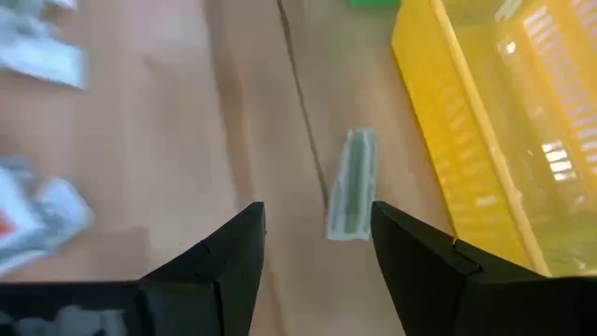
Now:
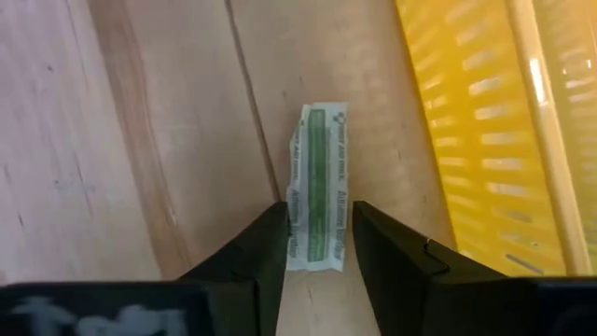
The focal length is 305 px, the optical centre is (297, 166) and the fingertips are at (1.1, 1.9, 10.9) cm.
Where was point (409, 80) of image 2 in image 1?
[414, 118]
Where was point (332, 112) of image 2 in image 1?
[367, 133]
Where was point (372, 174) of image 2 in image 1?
[391, 178]
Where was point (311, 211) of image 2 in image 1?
[349, 199]
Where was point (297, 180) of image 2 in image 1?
[342, 174]
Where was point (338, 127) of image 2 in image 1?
[371, 142]
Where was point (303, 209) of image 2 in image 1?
[344, 197]
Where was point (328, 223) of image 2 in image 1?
[360, 207]
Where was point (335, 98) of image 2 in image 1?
[367, 127]
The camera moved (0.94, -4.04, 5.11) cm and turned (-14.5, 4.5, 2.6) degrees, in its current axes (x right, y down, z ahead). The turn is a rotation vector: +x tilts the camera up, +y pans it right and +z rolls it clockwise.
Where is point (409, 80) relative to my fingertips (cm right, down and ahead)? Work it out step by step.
Same point in image 1: (414, 118)
Lens distortion: small
Without the rotation = (414, 118) rotated by (14.5, -4.5, -2.6) degrees = (391, 31)
Parallax in y = 31 - 80 = -49 px
Pixels from centre = 31 - 166 = -135 px
Depth = (focal length × move down - pixels from centre × move ahead) / parallax = (305 × (-4.04) - (-135) × 5.11) / (-49) = (-1232.2 - (-689.85)) / (-49) = -542.35 / (-49) = 11.1 cm
Right of the camera = (x - centre x) × depth / focal length = (409 - 297) × 11.1 / 305 = 4.1 cm
Down from the camera = (y - centre y) × depth / focal length = (80 - 166) × 11.1 / 305 = -3.1 cm
Offset = (right, down, depth) - fingertips = (4.1, -3.1, 11.1) - (1.1, 1.9, 10.9) = (3.0, -5.0, 0.2) cm
If I closed now, would that point be between the fingertips? no
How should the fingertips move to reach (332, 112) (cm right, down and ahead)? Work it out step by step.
Same point in image 1: (367, 133)
Lens distortion: small
Without the rotation = (367, 133) rotated by (14.5, -4.5, -2.6) degrees = (342, 49)
Parallax in y = 49 - 112 = -63 px
Pixels from centre = 49 - 166 = -117 px
Depth = (focal length × move down - pixels from centre × move ahead) / parallax = (305 × (-4.04) - (-117) × 5.11) / (-63) = (-1232.2 - (-597.87)) / (-63) = -634.33 / (-63) = 10.1 cm
Right of the camera = (x - centre x) × depth / focal length = (332 - 297) × 10.1 / 305 = 1.2 cm
Down from the camera = (y - centre y) × depth / focal length = (112 - 166) × 10.1 / 305 = -1.8 cm
Offset = (right, down, depth) - fingertips = (1.2, -1.8, 10.1) - (1.1, 1.9, 10.9) = (0.1, -3.7, -0.8) cm
If I closed now, would that point be between the fingertips? no
